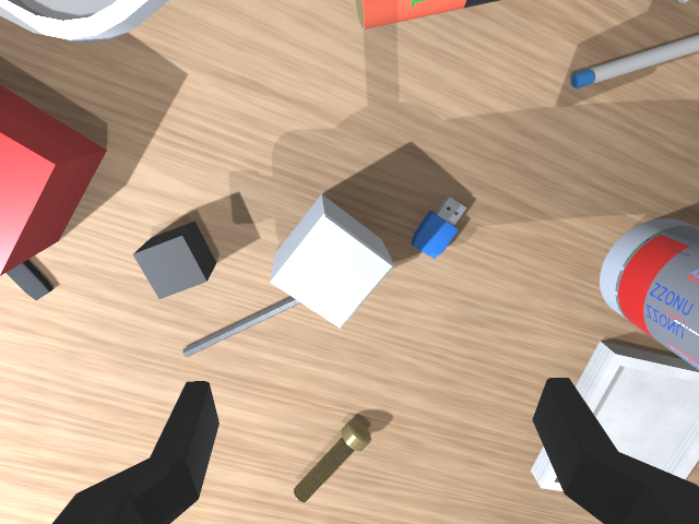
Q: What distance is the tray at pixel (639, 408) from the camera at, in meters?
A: 0.306 m.
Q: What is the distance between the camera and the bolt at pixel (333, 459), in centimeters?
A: 28.3 cm.
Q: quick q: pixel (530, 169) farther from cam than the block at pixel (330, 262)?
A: Yes.
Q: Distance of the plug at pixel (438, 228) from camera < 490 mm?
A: Yes.
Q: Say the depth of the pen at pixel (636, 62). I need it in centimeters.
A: 21.9 cm.
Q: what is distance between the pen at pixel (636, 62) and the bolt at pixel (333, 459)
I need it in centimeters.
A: 28.0 cm.
